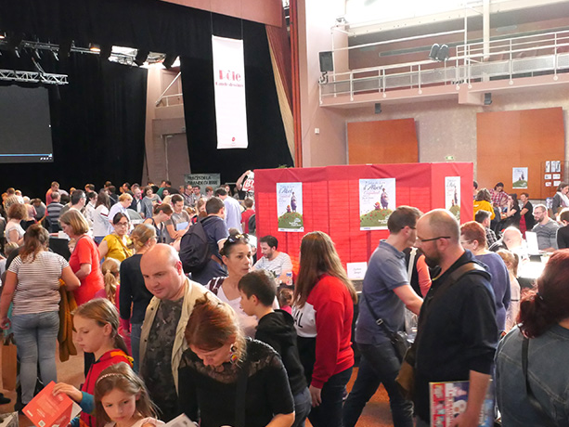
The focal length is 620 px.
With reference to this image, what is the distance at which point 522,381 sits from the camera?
1734 mm

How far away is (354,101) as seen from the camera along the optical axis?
17.3 metres

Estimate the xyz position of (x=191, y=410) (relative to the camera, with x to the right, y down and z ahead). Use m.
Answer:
(-0.34, 0.73, 2.25)

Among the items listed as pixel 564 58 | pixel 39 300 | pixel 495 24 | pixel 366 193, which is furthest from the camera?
pixel 495 24

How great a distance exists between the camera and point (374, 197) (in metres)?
6.78

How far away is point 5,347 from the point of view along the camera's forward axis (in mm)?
4446

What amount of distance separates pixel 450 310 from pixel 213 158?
16.8 metres

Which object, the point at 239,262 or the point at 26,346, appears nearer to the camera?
the point at 239,262

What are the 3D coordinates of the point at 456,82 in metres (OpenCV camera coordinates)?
(4.43, -3.36, 16.11)

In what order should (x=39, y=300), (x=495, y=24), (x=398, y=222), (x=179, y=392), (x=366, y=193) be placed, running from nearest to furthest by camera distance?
(x=179, y=392)
(x=398, y=222)
(x=39, y=300)
(x=366, y=193)
(x=495, y=24)

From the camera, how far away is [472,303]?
2.38 metres

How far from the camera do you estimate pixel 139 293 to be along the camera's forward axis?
382cm

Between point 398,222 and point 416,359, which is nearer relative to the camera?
point 416,359

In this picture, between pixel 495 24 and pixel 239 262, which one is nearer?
pixel 239 262

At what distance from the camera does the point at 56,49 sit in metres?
18.0

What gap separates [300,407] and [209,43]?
1307cm

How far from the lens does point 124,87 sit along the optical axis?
22875 mm

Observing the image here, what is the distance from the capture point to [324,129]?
17980 mm

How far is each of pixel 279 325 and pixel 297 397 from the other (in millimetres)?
303

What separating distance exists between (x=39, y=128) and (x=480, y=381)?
19.8m

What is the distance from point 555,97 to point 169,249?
15821 mm

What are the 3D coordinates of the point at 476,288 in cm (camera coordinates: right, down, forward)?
(75, 29, 238)

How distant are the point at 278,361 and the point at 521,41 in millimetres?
18443
